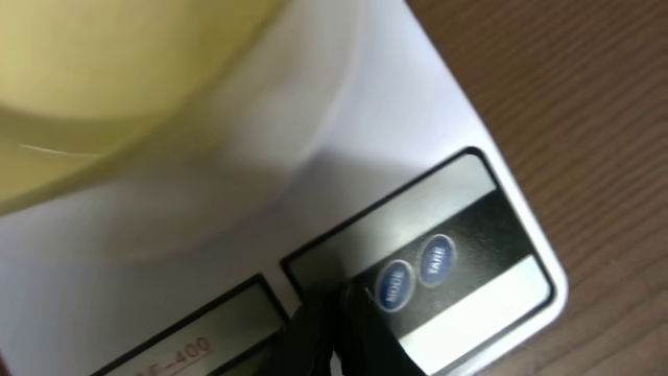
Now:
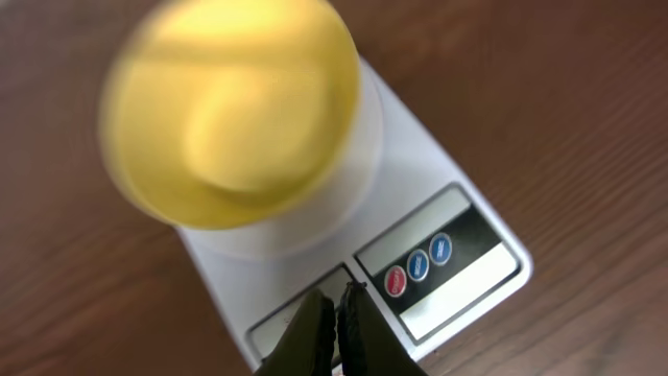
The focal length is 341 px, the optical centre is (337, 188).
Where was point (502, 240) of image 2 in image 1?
[534, 252]
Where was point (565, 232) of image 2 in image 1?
[603, 236]
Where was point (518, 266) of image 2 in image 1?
[549, 294]
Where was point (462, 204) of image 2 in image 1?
[483, 185]
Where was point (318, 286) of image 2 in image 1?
[209, 315]
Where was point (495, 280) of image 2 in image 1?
[512, 317]
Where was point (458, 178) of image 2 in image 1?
[481, 140]
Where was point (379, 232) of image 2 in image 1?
[333, 224]
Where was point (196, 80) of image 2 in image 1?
out of view
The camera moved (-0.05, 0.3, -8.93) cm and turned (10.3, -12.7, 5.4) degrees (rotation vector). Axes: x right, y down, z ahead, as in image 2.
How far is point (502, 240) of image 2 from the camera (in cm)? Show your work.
In image 1: (534, 252)
Lens distortion: small
Without the rotation = (534, 252) rotated by (-10.3, 12.7, -5.4) degrees = (677, 309)
Shift in x = 677 - 502 = 175 px
Pixels from centre = 677 - 337 = 340 px
Depth = (focal length · move right - pixels from centre · move ahead) / shift = (341 · (-0.05) - 340 · (-8.93)) / 175 = (-17.05 - (-3036.2)) / 175 = 3019.15 / 175 = 17.3 cm
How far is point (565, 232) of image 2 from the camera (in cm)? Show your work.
In image 1: (603, 236)
Lens distortion: small
Without the rotation = (603, 236) rotated by (-10.3, 12.7, -5.4) degrees = (778, 284)
Shift in x = 778 - 565 = 213 px
Pixels from centre = 778 - 337 = 441 px
Depth = (focal length · move right - pixels from centre · move ahead) / shift = (341 · (-0.05) - 441 · (-8.93)) / 213 = (-17.05 - (-3938.13)) / 213 = 3921.08 / 213 = 18.4 cm
